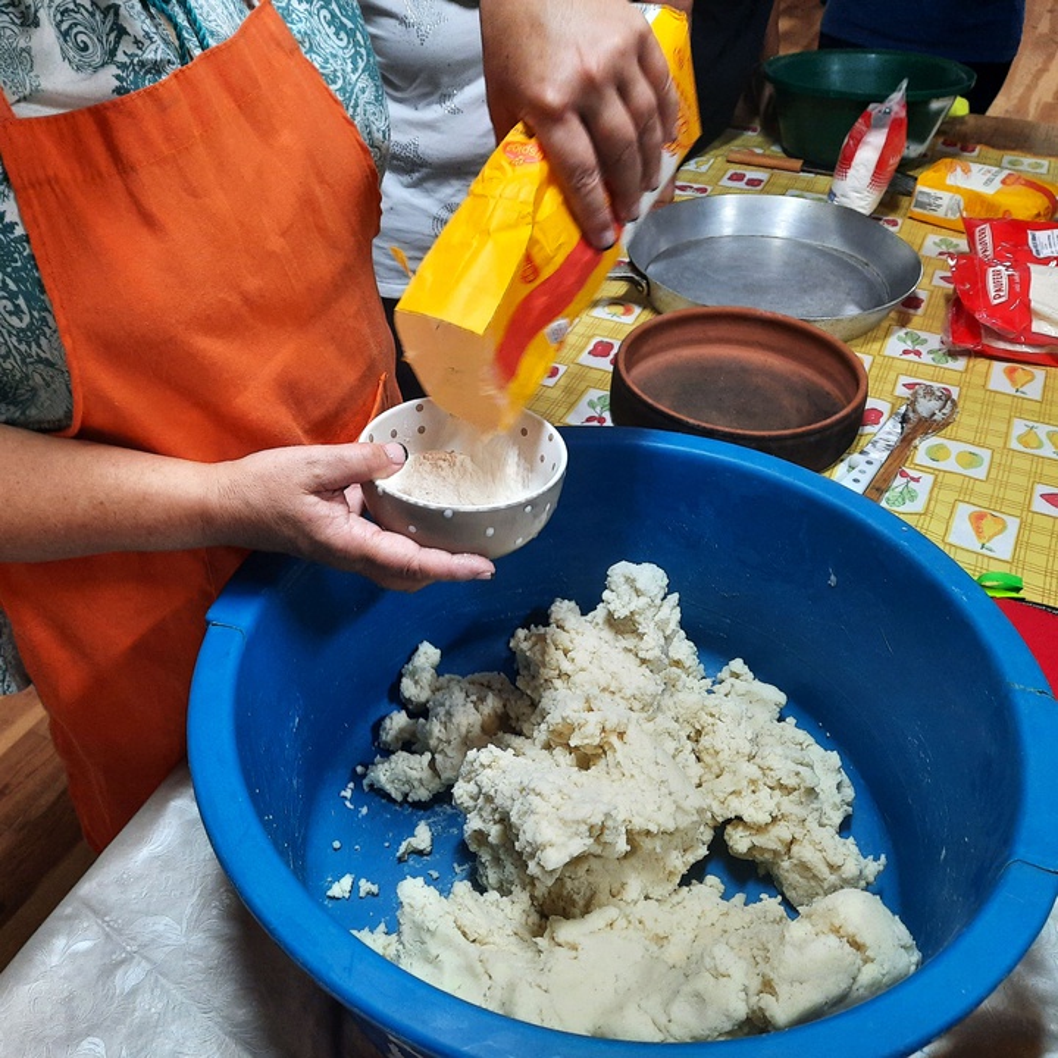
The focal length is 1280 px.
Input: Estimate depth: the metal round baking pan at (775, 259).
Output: Approximately 1.428 m.
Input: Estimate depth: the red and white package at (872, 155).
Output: Approximately 1.472 m.
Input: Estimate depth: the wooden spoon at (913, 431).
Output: Approximately 1.210 m.
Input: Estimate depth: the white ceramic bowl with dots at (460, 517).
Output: Approximately 0.893 m.
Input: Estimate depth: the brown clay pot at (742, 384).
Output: Approximately 1.217 m.
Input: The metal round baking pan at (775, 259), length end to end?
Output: About 0.321 m, I think.
